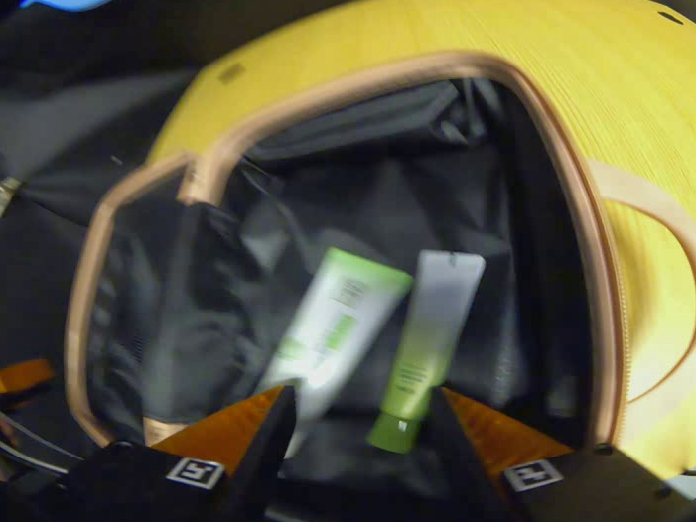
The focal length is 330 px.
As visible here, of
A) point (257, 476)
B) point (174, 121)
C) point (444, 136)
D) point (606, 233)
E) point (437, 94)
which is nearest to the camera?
point (257, 476)

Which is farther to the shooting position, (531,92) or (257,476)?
(531,92)

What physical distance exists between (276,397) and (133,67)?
0.759 meters

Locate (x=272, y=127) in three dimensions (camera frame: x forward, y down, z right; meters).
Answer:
(0.237, -0.125, -0.063)

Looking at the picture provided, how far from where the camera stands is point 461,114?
19.2 cm

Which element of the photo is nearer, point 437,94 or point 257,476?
point 257,476

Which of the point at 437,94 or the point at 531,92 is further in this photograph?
the point at 437,94

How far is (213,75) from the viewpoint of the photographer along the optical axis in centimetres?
50.9

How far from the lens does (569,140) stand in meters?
0.119

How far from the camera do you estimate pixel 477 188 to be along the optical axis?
0.672 ft

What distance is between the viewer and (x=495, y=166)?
20.1cm

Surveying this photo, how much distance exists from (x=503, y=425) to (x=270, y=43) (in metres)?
0.676

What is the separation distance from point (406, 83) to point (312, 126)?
0.084 meters

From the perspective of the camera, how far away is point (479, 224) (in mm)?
194

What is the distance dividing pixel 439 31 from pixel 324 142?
26.0 cm

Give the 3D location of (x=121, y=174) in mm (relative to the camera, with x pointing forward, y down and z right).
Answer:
(588, -236, -542)

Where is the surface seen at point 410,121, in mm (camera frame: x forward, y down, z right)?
(203, -113, 44)

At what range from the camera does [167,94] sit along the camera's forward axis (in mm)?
546

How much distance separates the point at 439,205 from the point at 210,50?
64.9 cm

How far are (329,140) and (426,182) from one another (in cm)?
8.5

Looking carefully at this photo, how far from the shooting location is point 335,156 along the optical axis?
0.249 m

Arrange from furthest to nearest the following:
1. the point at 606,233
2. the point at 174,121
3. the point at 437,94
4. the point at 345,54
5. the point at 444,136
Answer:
the point at 174,121 > the point at 345,54 > the point at 444,136 > the point at 437,94 > the point at 606,233

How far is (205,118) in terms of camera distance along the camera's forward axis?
1.478 feet
